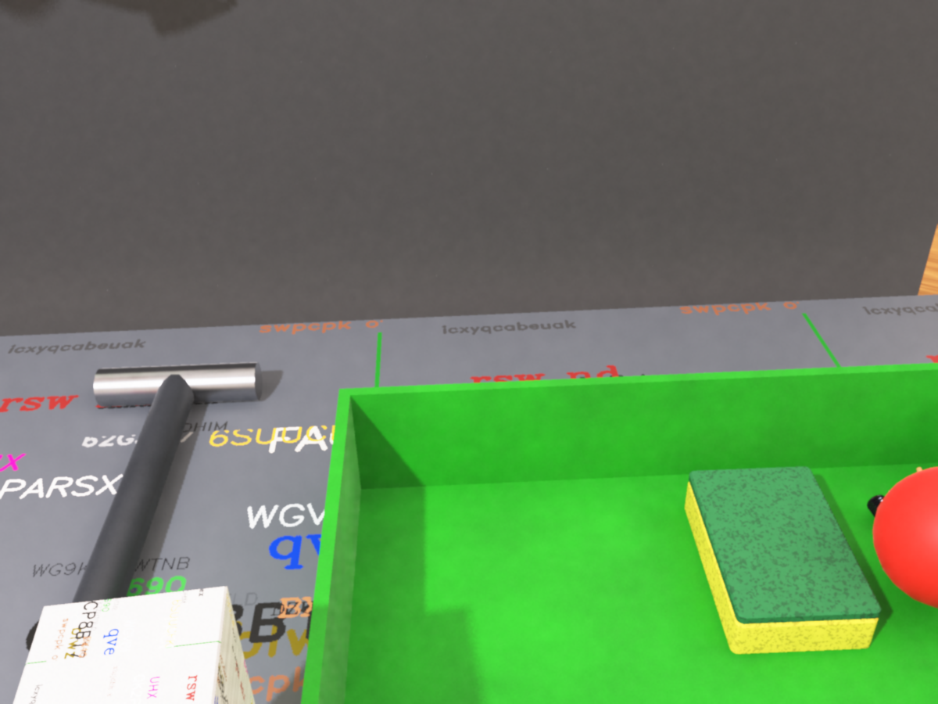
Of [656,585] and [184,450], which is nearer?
[656,585]

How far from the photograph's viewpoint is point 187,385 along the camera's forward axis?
648mm

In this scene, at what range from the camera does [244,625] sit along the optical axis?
500mm

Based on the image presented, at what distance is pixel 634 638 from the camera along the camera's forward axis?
0.484 metres

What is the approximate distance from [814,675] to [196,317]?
58.6 cm

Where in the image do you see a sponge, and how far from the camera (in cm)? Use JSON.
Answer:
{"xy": [778, 562], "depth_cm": 48.6}

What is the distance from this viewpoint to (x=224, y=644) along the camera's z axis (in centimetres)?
31.0

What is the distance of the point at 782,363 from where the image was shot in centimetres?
69.1

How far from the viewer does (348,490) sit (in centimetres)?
51.2

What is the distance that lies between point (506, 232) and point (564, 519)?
319 millimetres

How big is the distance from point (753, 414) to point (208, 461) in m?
0.345

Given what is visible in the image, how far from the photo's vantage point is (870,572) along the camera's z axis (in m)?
0.517

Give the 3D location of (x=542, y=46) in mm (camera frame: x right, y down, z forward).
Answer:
(56, -232, 719)

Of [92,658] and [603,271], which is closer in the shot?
[92,658]

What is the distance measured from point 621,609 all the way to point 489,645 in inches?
2.89

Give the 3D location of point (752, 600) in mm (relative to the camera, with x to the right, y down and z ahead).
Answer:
(140, 122, 466)

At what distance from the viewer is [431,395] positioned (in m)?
0.546

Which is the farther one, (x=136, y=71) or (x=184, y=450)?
(x=136, y=71)
